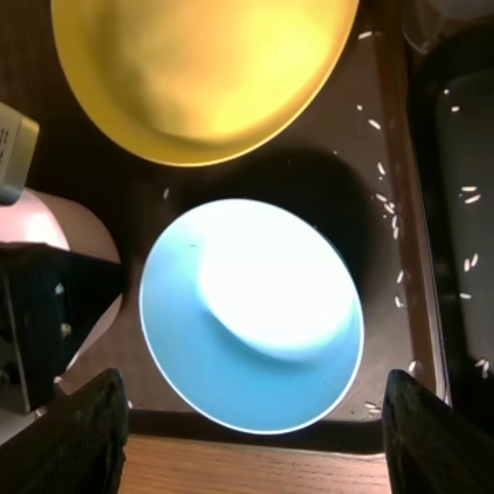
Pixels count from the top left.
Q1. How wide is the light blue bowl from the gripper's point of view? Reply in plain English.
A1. I'd put it at 0.121 meters.

